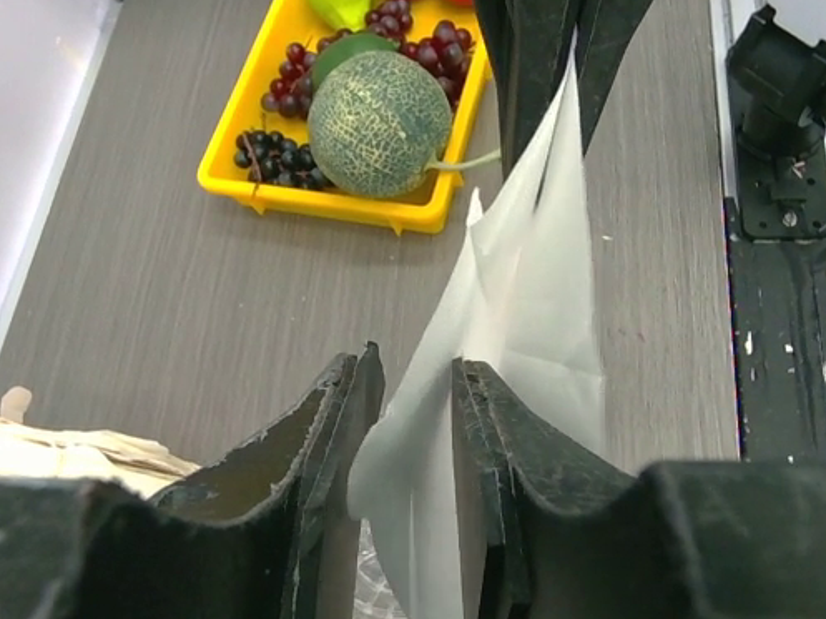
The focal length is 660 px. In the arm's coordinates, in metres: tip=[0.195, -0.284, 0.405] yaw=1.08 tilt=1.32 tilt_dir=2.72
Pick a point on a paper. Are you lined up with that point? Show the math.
Paper: pixel (516, 311)
Spot straight below the gripper: (412, 371)
Error right in the image ~ 0.025 m
Error up in the image ~ 0.010 m
Image right, in the arm's axes = (cos(yaw), sin(yaw)) = (cos(1.08), sin(1.08)) = (0.471, 0.882)
Image up, in the arm's axes = (-sin(yaw), cos(yaw)) = (-0.882, 0.471)
Move = error right * image right + error up * image up = 0.025 * (0.471, 0.882) + 0.010 * (-0.882, 0.471) = (0.003, 0.027) m
Target = tip + move = (0.195, -0.284) + (0.003, 0.027) = (0.198, -0.257) m
Distance to move = sqrt(0.003**2 + 0.027**2) = 0.027 m
Lined up (within 0.02 m)? 0.027 >= 0.02, so no
